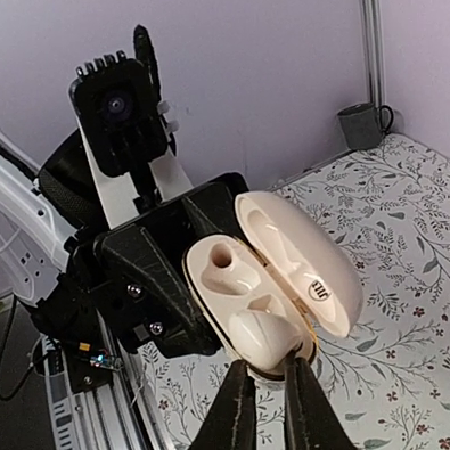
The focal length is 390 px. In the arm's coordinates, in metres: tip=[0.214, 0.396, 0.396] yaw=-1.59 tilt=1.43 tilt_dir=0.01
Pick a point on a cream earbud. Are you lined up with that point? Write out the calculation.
Cream earbud: pixel (263, 336)
Going straight down, the gripper lands at: (268, 373)
Offset right in the image: about 0.001 m
Offset up in the image: about 0.005 m
Image right, in the arm's axes = (cos(yaw), sin(yaw)) = (cos(-1.59), sin(-1.59)) = (-0.019, -1.000)
Image up, in the arm's axes = (-sin(yaw), cos(yaw)) = (1.000, -0.019)
Move = offset right * image right + offset up * image up = 0.001 * (-0.019, -1.000) + 0.005 * (1.000, -0.019) = (0.005, -0.001) m
Goal = tip + move = (0.214, 0.396) + (0.005, -0.001) = (0.219, 0.395) m
Length of the move = sqrt(0.005^2 + (-0.001)^2) = 0.005 m
Lined up (within 0.02 m)? 0.005 < 0.02, so yes
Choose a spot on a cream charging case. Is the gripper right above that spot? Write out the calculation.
Cream charging case: pixel (296, 273)
Going straight down, the gripper lands at: (268, 373)
Offset right in the image: about 0.012 m
Offset up in the image: about 0.023 m
Image right, in the arm's axes = (cos(yaw), sin(yaw)) = (cos(-1.59), sin(-1.59)) = (-0.019, -1.000)
Image up, in the arm's axes = (-sin(yaw), cos(yaw)) = (1.000, -0.019)
Move = offset right * image right + offset up * image up = 0.012 * (-0.019, -1.000) + 0.023 * (1.000, -0.019) = (0.023, -0.012) m
Goal = tip + move = (0.214, 0.396) + (0.023, -0.012) = (0.237, 0.384) m
Length of the move = sqrt(0.023^2 + (-0.012)^2) = 0.026 m
Lined up (within 0.02 m)? 0.026 >= 0.02, so no
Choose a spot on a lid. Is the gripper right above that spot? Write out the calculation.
Lid: pixel (319, 272)
Going straight down, the gripper lands at: (268, 373)
Offset right in the image: about 0.018 m
Offset up in the image: about 0.017 m
Image right, in the arm's axes = (cos(yaw), sin(yaw)) = (cos(-1.59), sin(-1.59)) = (-0.019, -1.000)
Image up, in the arm's axes = (-sin(yaw), cos(yaw)) = (1.000, -0.019)
Move = offset right * image right + offset up * image up = 0.018 * (-0.019, -1.000) + 0.017 * (1.000, -0.019) = (0.017, -0.018) m
Goal = tip + move = (0.214, 0.396) + (0.017, -0.018) = (0.231, 0.378) m
Length of the move = sqrt(0.017^2 + (-0.018)^2) = 0.025 m
Lined up (within 0.02 m)? 0.025 >= 0.02, so no
